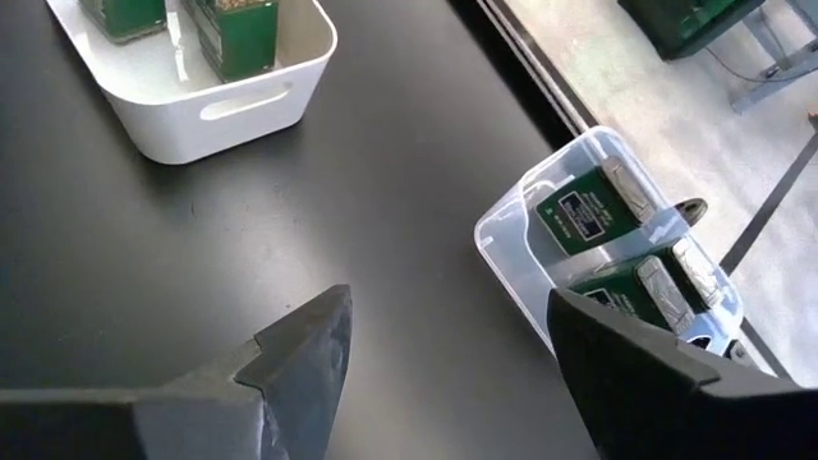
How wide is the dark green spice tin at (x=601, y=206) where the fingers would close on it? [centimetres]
5.7 cm
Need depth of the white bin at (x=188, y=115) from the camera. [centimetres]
23.6 cm
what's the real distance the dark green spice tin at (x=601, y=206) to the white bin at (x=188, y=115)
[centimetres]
29.9 cm
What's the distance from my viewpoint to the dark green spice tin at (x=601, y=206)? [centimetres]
33.0 cm
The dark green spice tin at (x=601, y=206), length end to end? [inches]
3.3 in
